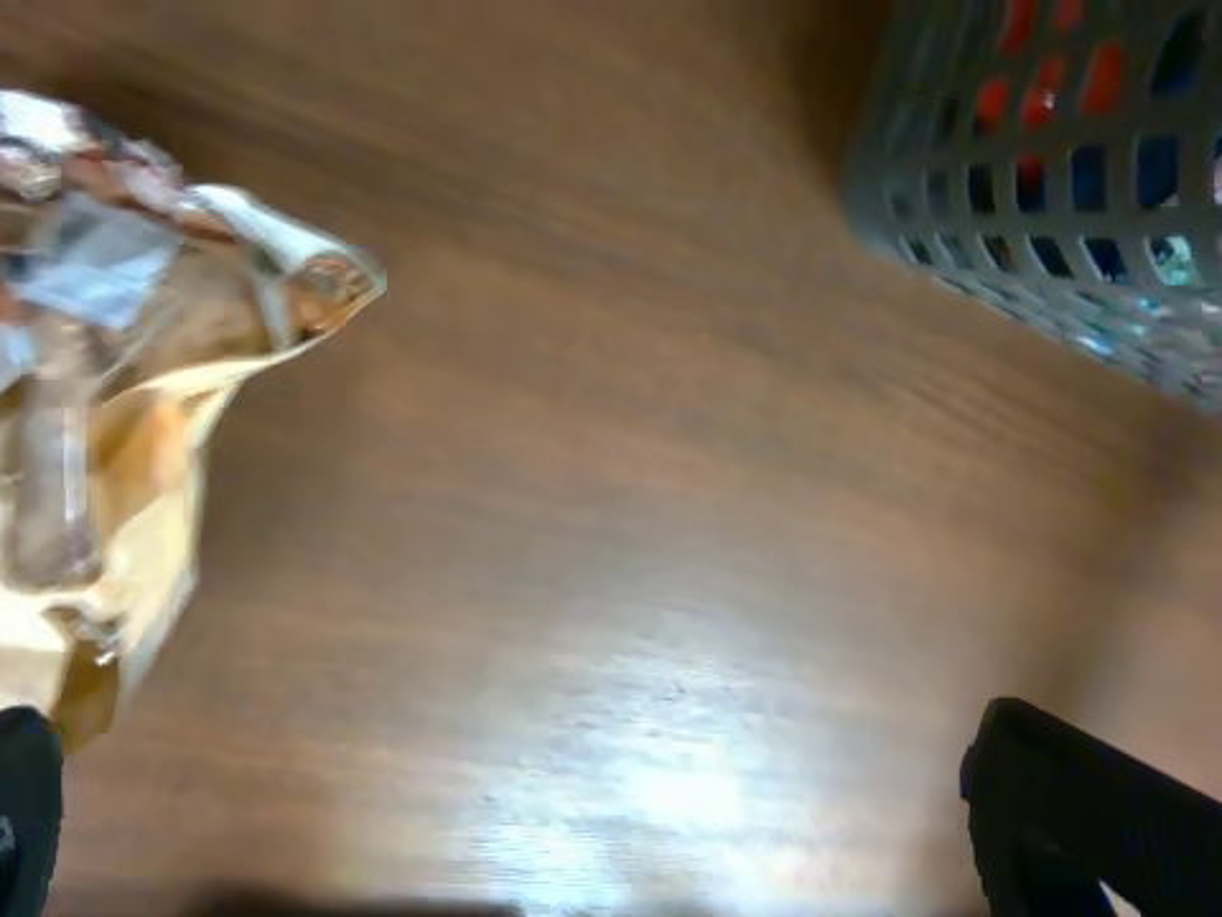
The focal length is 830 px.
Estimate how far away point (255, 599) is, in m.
0.337
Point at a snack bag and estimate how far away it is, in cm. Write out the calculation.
Position in the image: (92, 459)
Edge pixels: (112, 722), (185, 177)
Size in the image = sqrt((185 - 112)^2 + (722 - 177)^2) = 550 px
True size ≈ 18.2 cm
Depth = focal length * true size / size in the image = 830 * 18.2 / 550 = 27.5 cm
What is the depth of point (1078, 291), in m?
0.302
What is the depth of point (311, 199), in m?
0.315
